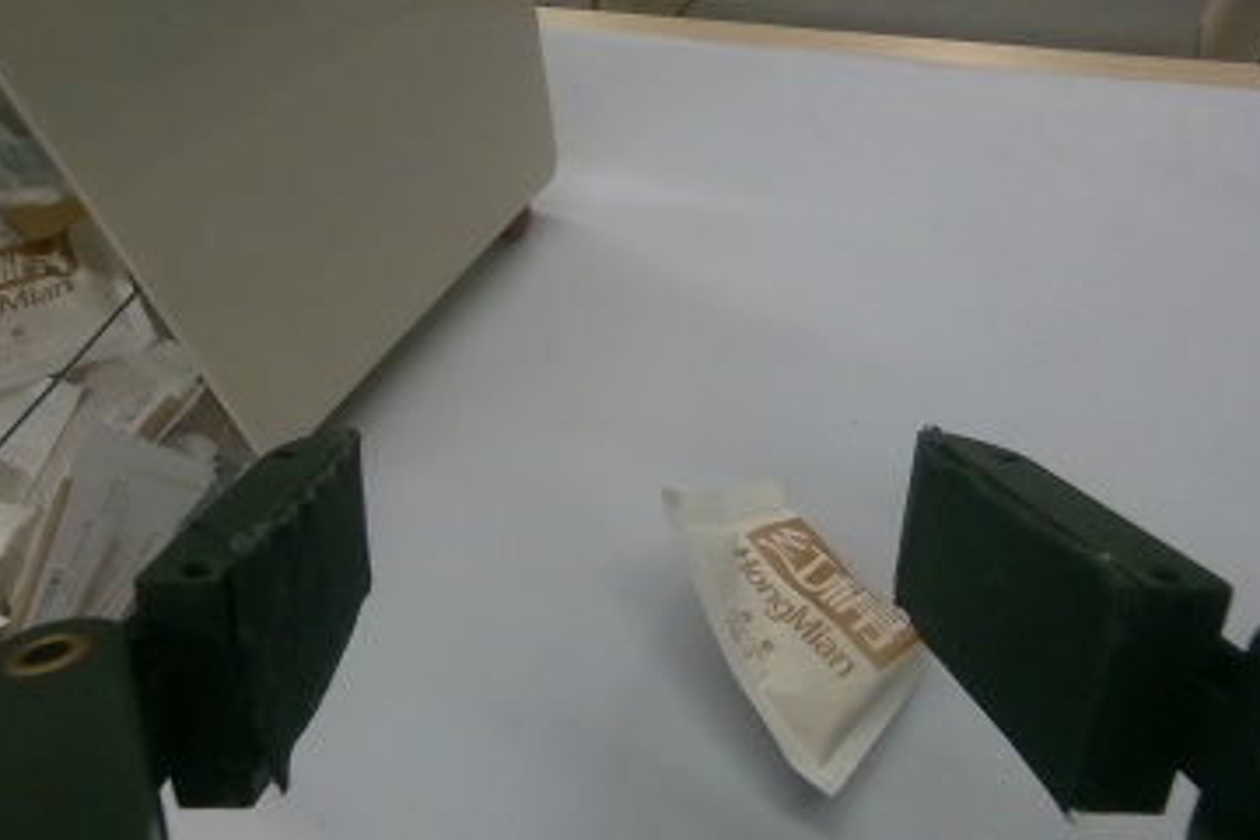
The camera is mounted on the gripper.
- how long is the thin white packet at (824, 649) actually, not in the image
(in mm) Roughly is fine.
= 63
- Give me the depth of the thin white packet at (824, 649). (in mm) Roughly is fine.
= 159
